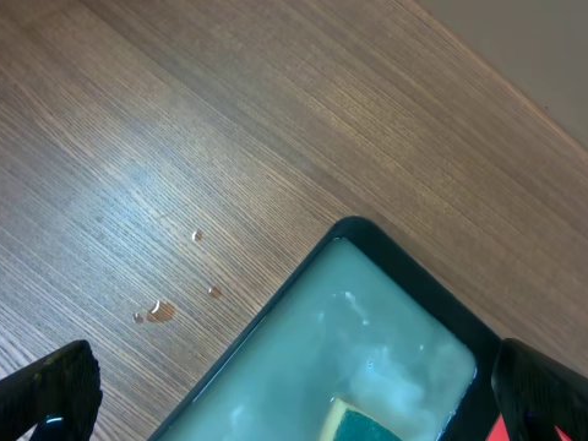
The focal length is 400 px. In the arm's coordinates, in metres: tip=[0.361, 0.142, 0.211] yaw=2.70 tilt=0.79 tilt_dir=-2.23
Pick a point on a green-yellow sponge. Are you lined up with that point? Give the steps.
Green-yellow sponge: at (347, 417)
Spot straight below the gripper: (232, 351)
Offset right in the picture ≈ 0.080 m
Offset up in the picture ≈ -0.043 m
Picture right, in the arm's axes = (cos(yaw), sin(yaw)) = (cos(2.70), sin(2.70)) = (-0.904, 0.427)
Picture up, in the arm's axes = (-sin(yaw), cos(yaw)) = (-0.427, -0.904)
Move = offset right × picture right + offset up × picture up = 0.080 × (-0.904, 0.427) + (-0.043) × (-0.427, -0.904) = (-0.054, 0.073) m
New position = tip + move = (0.361, 0.142) + (-0.054, 0.073) = (0.307, 0.215) m
Length of the move = √((-0.054)² + 0.073²) = 0.091 m
Lined up (within 0.02 m)? 0.091 ≥ 0.02, so no
